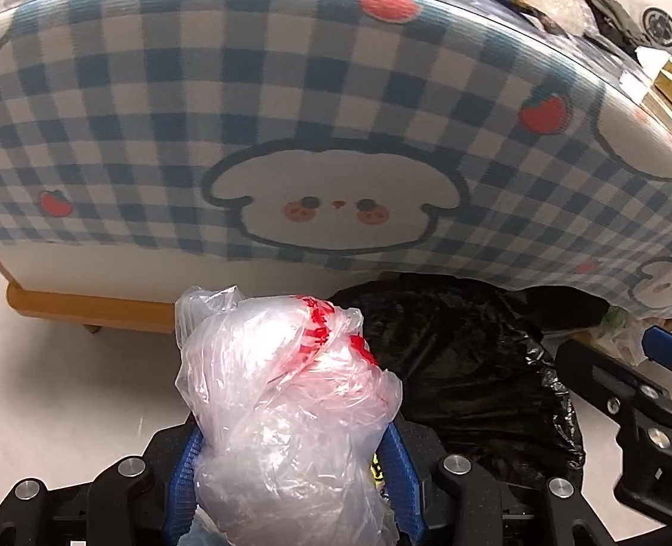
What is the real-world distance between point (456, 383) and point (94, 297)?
0.374 metres

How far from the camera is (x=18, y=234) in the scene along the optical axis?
0.593 ft

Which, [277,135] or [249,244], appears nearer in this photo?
[277,135]

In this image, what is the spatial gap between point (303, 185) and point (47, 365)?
508 mm

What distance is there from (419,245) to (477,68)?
112 mm

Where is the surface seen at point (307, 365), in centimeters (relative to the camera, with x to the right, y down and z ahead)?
(-0.6, 2.1, 8.2)

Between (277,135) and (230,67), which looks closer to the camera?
(230,67)

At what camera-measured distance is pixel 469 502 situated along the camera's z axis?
60mm

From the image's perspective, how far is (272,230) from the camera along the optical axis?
0.197 metres

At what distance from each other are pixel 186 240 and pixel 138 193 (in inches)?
1.76

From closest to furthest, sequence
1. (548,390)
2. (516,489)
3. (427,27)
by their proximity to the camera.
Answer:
(516,489) → (427,27) → (548,390)

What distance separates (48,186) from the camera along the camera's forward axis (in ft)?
0.492

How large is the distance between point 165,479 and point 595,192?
22.7cm

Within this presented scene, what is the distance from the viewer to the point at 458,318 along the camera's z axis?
0.292 m

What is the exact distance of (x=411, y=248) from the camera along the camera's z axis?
21.2cm

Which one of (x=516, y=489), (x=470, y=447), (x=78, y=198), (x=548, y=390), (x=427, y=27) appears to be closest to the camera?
(x=516, y=489)

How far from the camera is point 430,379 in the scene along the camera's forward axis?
1.159 feet

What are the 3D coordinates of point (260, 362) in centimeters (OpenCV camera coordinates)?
(-1.7, 2.0, 7.9)

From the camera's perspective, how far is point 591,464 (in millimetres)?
494

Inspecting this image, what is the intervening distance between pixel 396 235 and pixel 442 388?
217 millimetres

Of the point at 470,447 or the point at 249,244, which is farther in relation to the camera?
the point at 470,447

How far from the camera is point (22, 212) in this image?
0.536 feet

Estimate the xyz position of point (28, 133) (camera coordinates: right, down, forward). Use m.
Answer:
(-0.140, -0.072, 0.118)
